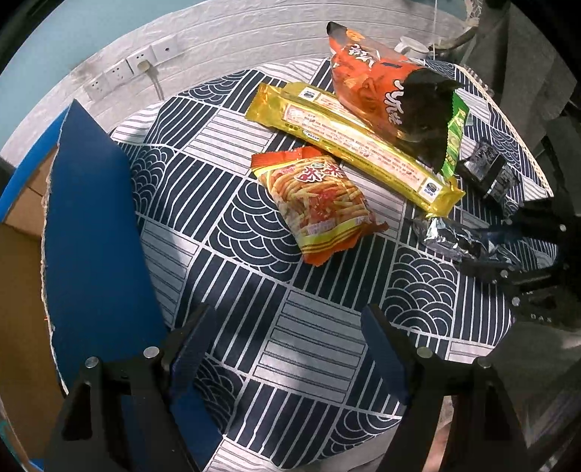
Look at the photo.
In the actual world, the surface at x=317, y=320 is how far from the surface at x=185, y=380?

Approximately 0.113 m.

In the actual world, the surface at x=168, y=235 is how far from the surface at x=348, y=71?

Approximately 0.212 m.

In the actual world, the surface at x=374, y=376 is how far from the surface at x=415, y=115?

Approximately 0.196 m.

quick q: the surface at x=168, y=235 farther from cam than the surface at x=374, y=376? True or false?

True

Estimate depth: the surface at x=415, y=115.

That's 0.132 m.

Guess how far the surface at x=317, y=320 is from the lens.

Roughly 0.162 m from the viewpoint.

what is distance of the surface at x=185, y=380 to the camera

0.067 m from the camera.

